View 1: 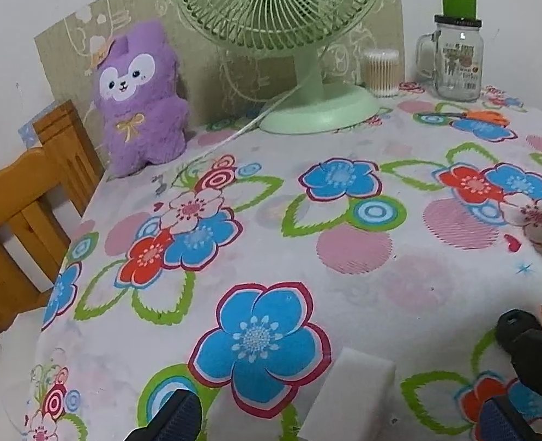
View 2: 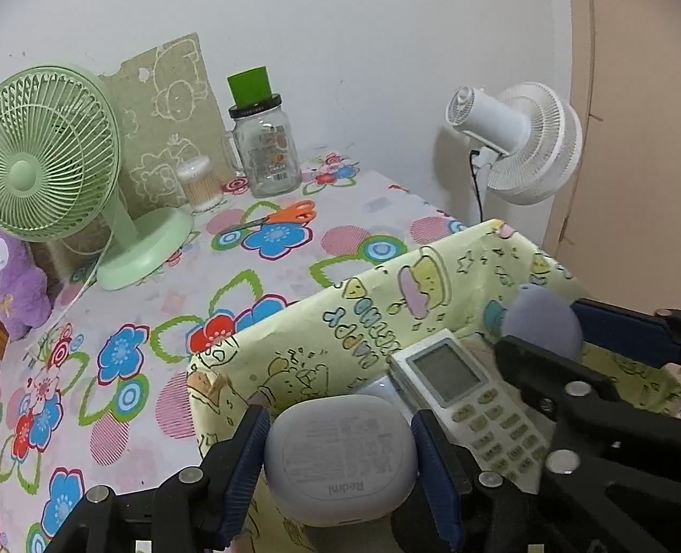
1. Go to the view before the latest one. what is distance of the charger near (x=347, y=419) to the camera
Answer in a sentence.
The charger near (x=347, y=419) has a depth from the camera of 107 millimetres.
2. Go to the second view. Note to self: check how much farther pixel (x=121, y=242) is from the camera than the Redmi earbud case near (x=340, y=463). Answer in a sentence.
The depth of pixel (x=121, y=242) minus the depth of the Redmi earbud case near (x=340, y=463) comes out to 304 millimetres.
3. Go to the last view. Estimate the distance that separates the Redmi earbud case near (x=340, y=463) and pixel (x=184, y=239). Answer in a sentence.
The vector from the Redmi earbud case near (x=340, y=463) to pixel (x=184, y=239) has a length of 409 millimetres.
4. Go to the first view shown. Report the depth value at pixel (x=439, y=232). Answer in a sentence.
Measured from the camera, pixel (x=439, y=232) is 224 millimetres away.
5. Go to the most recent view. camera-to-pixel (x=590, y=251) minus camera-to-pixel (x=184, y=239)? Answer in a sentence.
Measured from the camera, pixel (x=590, y=251) sits behind pixel (x=184, y=239) by 530 millimetres.
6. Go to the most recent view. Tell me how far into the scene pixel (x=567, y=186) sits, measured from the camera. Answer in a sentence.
The camera sees pixel (x=567, y=186) at a depth of 947 millimetres.
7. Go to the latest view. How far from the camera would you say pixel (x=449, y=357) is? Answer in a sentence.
Pixel (x=449, y=357) is at a depth of 182 millimetres.
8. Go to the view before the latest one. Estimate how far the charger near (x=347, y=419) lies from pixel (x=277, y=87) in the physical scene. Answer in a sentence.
As the crow flies, pixel (x=277, y=87) to the charger near (x=347, y=419) is 528 millimetres.
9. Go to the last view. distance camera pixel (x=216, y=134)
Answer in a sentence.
The distance from the camera to pixel (x=216, y=134) is 492 millimetres.
